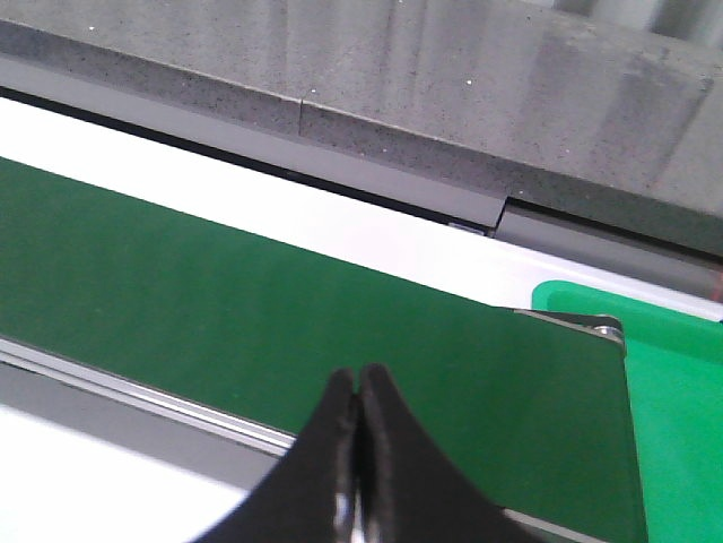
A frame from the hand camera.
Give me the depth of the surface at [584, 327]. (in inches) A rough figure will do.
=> about 16 in
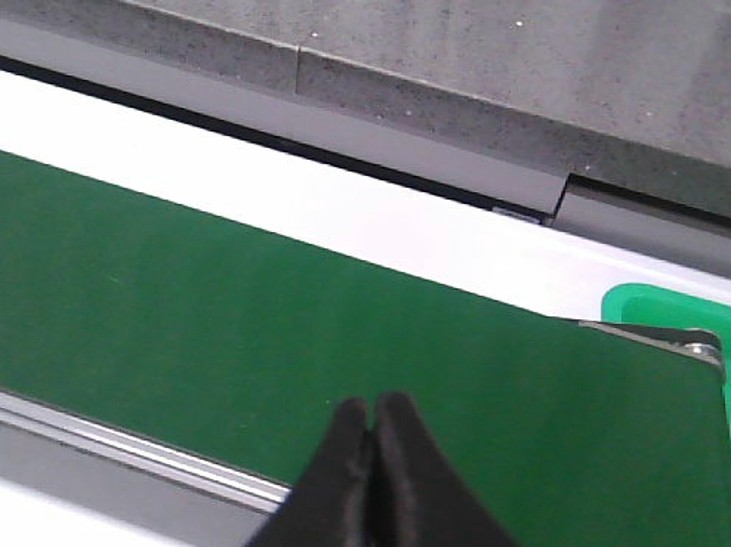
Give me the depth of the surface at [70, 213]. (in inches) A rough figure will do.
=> about 16 in
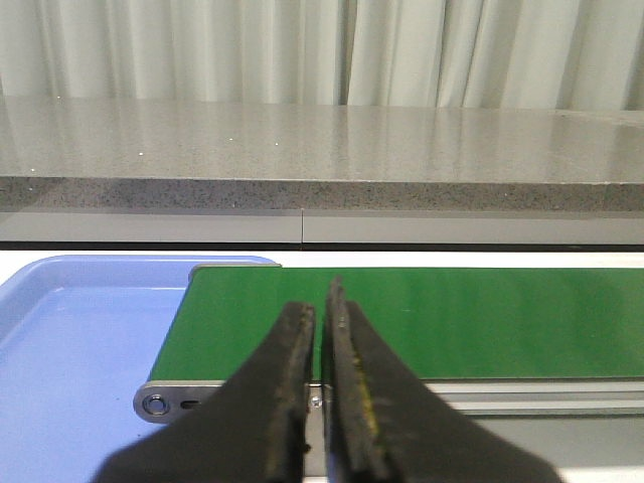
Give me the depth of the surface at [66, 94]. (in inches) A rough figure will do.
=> about 46 in
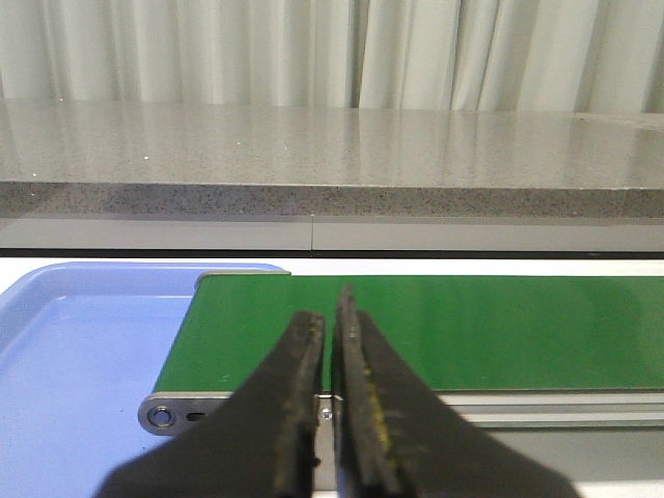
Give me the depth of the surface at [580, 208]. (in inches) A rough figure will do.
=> about 24 in
